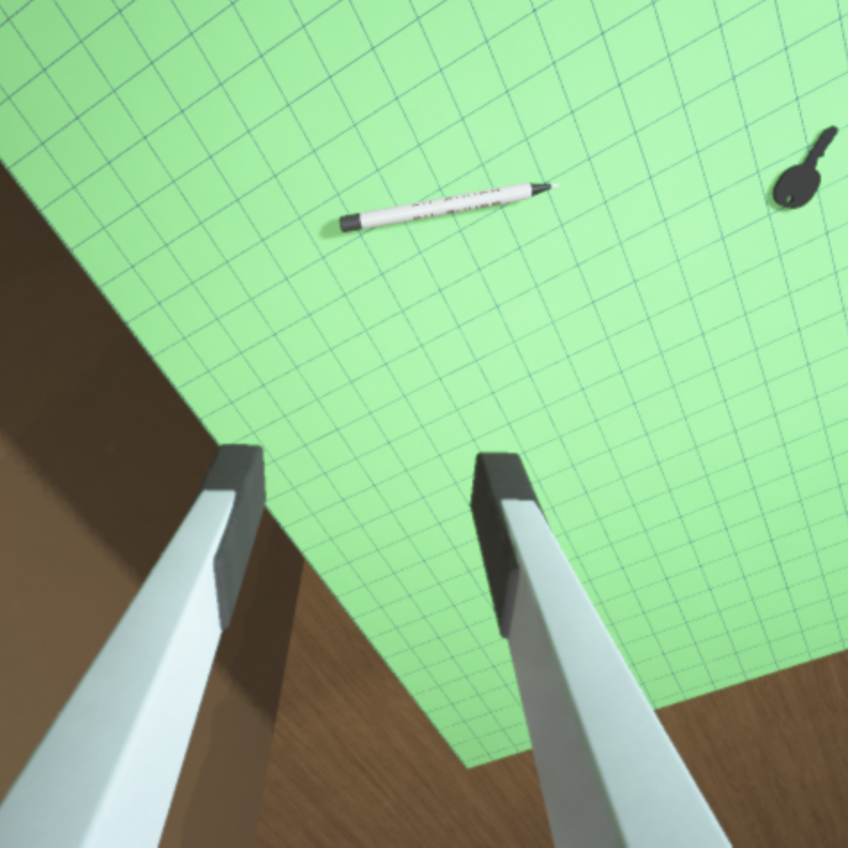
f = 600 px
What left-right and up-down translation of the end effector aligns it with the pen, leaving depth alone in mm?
41mm to the right and 19mm up
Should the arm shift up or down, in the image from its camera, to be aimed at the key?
up
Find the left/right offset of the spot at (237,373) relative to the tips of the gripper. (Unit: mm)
100mm to the left
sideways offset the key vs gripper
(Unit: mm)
258mm to the right
